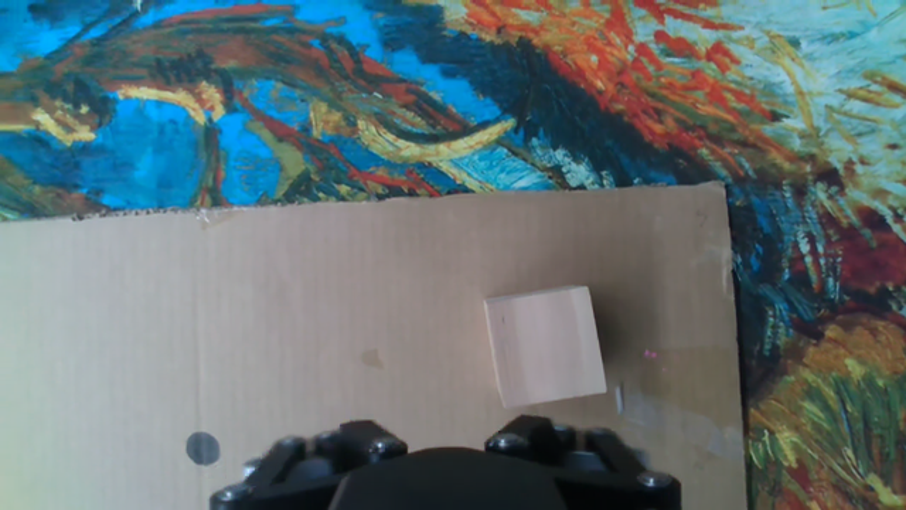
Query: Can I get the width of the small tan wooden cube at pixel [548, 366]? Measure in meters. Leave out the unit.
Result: 0.060
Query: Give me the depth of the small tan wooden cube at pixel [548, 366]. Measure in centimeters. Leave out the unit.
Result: 35.9
